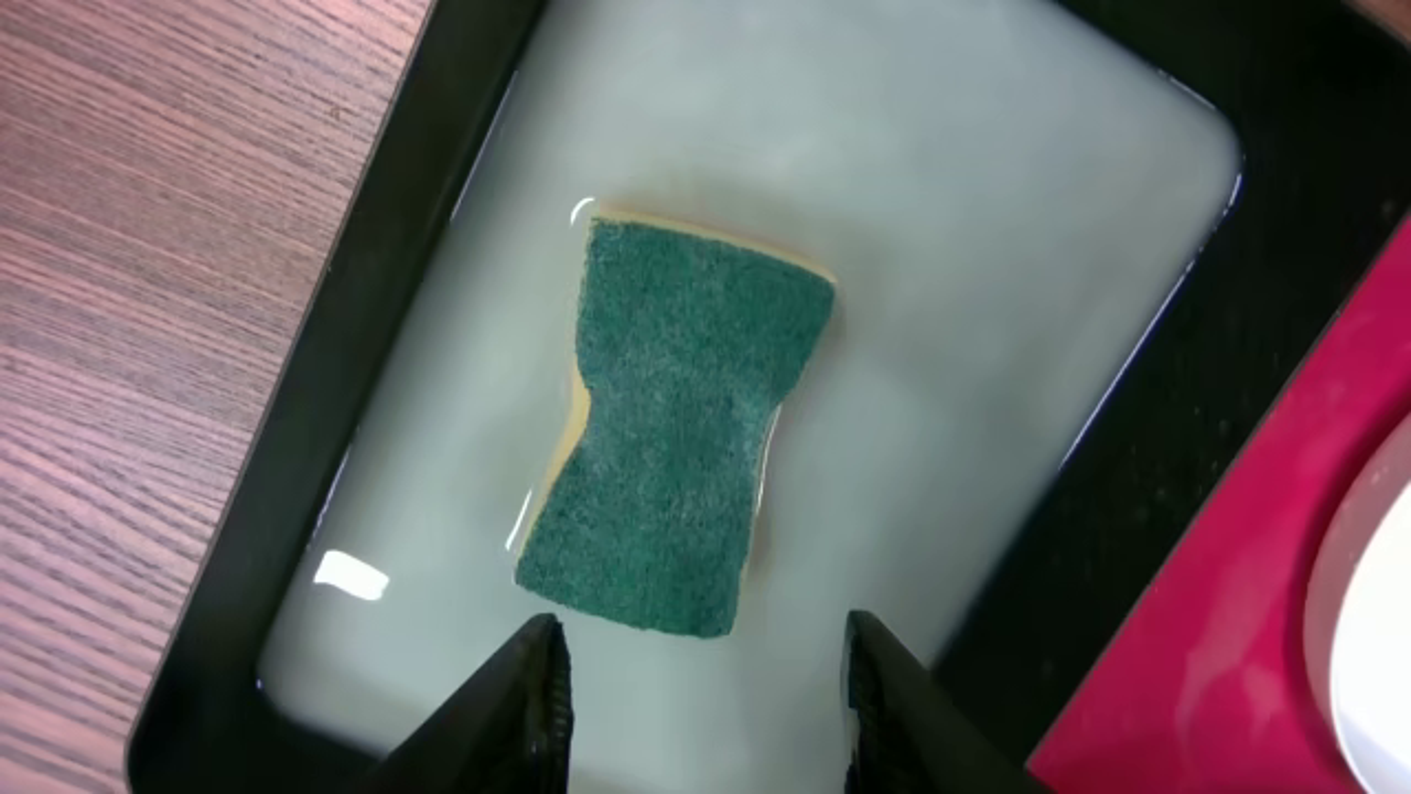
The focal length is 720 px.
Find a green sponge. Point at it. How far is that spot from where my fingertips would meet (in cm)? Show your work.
Where the fingertips would meet: pixel (699, 652), depth ≈ 9.5 cm
Green sponge: pixel (671, 431), depth ≈ 15.9 cm
Ahead = object depth - fingertip depth = 15.9 - 9.5 = 6.4 cm
Right of the fingertips ≈ -0.7 cm
Down from the fingertips ≈ -2.7 cm
Distance = √(ahead² + right² + down²) = √(6.4² + (-0.7)² + (-2.7)²) = 7.0 cm
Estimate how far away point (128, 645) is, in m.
0.194
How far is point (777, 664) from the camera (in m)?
0.206
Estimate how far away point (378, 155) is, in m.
0.130
